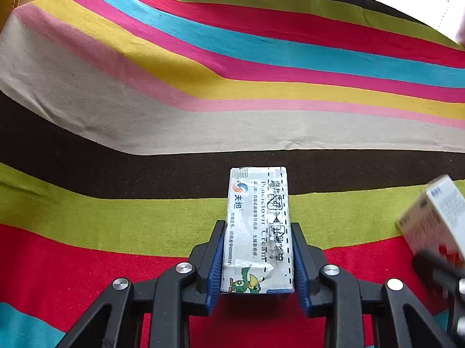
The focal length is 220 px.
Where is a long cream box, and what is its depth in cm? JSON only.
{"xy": [258, 230], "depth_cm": 10.0}
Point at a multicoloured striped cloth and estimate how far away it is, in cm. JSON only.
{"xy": [224, 75], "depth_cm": 21.6}
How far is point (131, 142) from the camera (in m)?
0.143
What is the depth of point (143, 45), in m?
0.149
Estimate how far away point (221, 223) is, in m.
0.108
